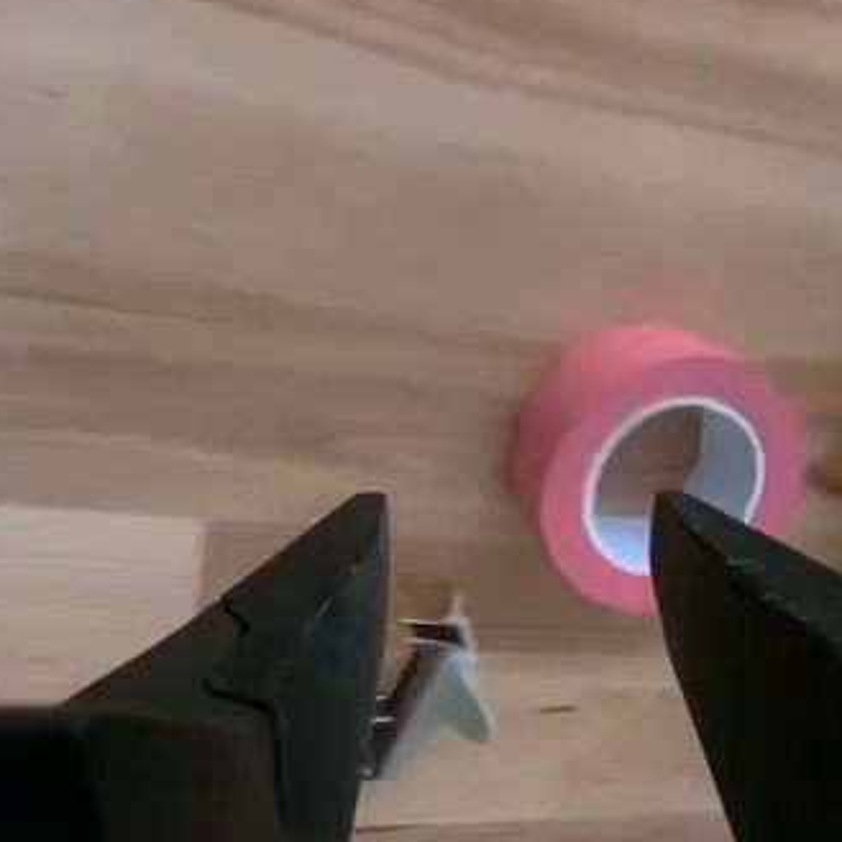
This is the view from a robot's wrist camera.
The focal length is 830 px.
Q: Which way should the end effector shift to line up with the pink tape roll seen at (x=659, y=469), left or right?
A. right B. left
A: A
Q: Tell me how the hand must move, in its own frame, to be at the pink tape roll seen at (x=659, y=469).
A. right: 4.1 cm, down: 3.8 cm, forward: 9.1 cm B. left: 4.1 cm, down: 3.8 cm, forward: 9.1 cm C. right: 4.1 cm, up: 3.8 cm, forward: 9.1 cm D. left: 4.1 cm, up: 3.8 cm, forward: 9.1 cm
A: A
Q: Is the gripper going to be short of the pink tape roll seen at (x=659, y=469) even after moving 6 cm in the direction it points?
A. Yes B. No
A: A
